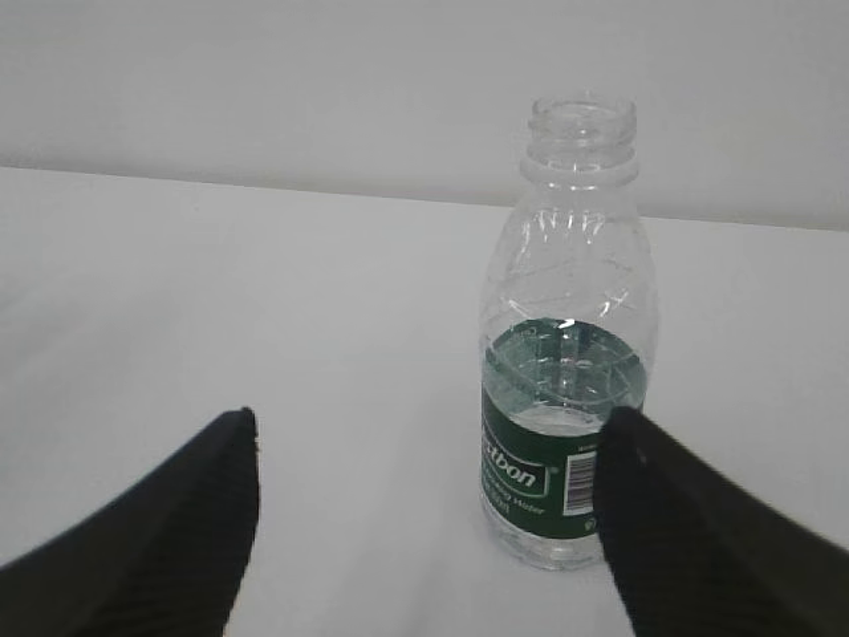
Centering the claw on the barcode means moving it 5.4 cm right and 6.7 cm down.
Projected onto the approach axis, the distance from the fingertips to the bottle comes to 7.8 cm.
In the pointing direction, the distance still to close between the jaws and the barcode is 7.2 cm.
